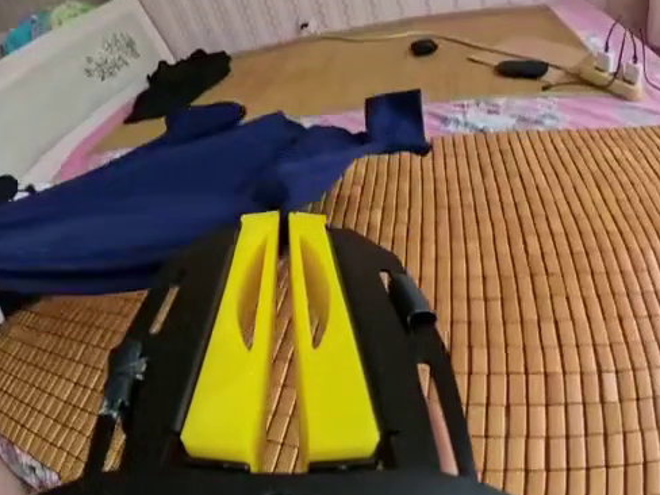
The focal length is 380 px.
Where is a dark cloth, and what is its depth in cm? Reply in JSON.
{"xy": [171, 87], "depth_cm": 164.8}
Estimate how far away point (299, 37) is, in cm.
182.4
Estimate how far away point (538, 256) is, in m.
0.487
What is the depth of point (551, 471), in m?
0.282
